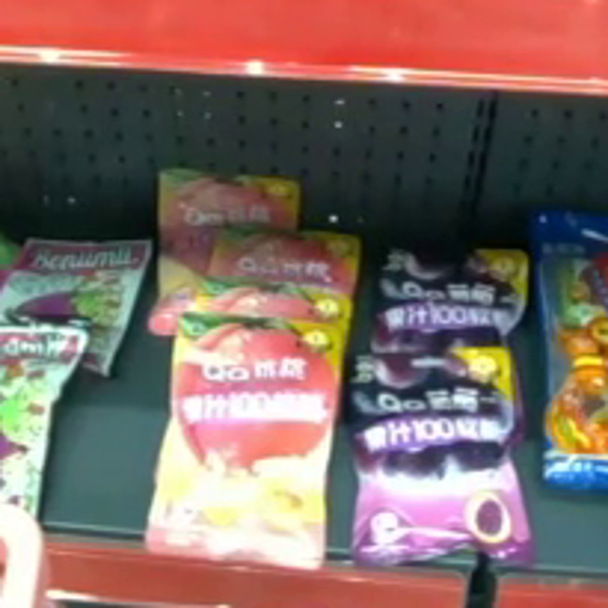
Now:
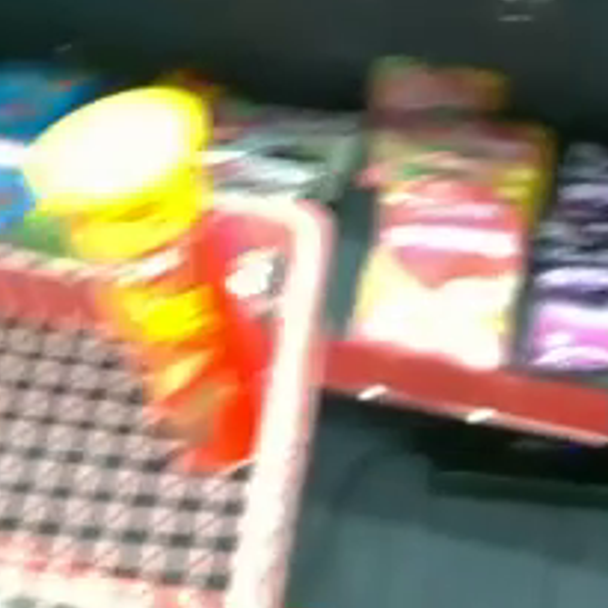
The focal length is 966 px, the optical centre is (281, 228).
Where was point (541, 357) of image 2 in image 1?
[365, 544]
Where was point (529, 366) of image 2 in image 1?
[353, 556]
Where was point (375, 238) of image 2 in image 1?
[171, 410]
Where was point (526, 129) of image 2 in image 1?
[331, 243]
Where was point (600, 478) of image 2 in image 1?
hidden
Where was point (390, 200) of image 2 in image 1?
[183, 360]
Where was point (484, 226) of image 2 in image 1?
[289, 388]
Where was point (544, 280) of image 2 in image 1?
[363, 440]
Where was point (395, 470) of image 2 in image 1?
hidden
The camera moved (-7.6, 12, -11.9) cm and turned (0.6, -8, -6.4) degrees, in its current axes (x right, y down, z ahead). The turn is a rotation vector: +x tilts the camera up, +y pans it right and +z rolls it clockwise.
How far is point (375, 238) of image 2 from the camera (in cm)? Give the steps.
In image 1: (171, 410)
Lens distortion: small
With the camera's turn undone = (171, 410) rotated by (-0.6, 8, 6.4) degrees = (286, 413)
Parallax in y = 413 - 238 = 175 px
Pixels from centre = 413 - 228 = 185 px
Depth = (focal length * move down - pixels from centre * move ahead) / parallax = (966 * 12 - 185 * (-11.9)) / 175 = (11592 - (-2201.5)) / 175 = 13793.5 / 175 = 78.8 cm
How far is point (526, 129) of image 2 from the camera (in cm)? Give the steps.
In image 1: (331, 243)
Lens distortion: small
With the camera's turn undone = (331, 243) rotated by (-0.6, 8, 6.4) degrees = (465, 267)
Parallax in y = 267 - 129 = 138 px
Pixels from centre = 267 - 228 = 39 px
Depth = (focal length * move down - pixels from centre * move ahead) / parallax = (966 * 12 - 39 * (-11.9)) / 138 = (11592 - (-464.1)) / 138 = 12056.1 / 138 = 87.4 cm
